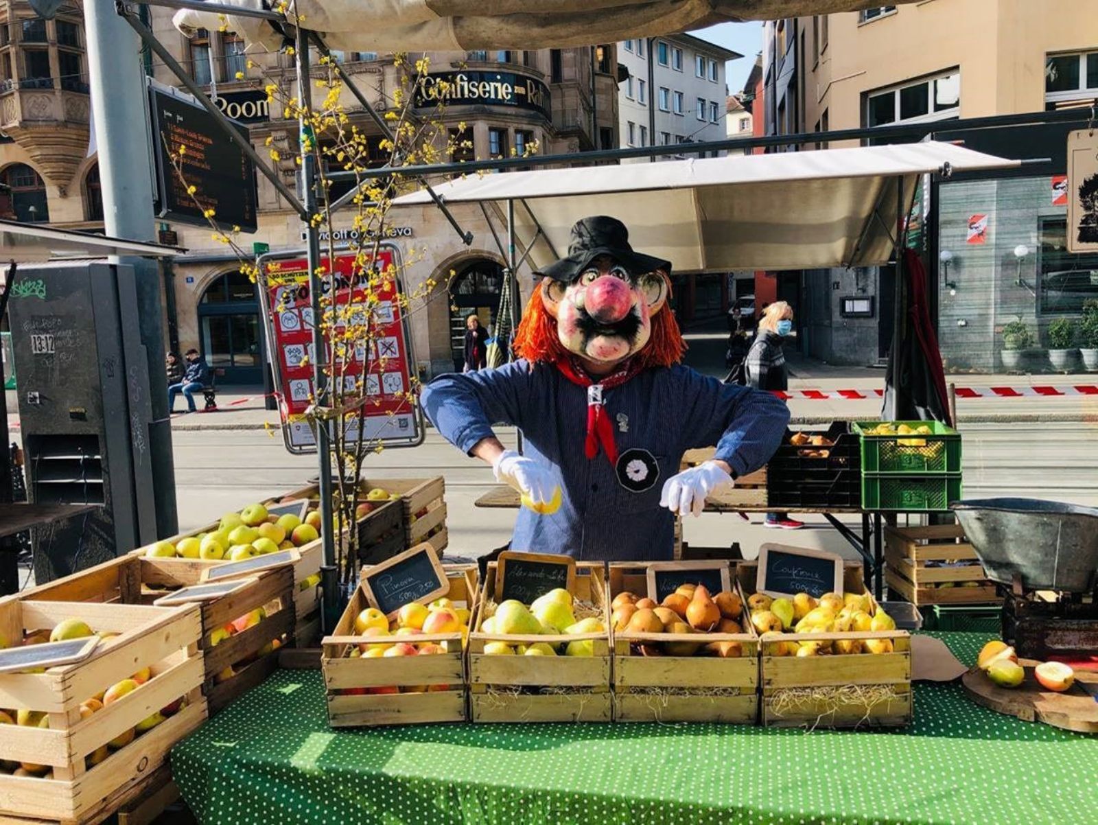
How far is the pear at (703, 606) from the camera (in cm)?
246.3
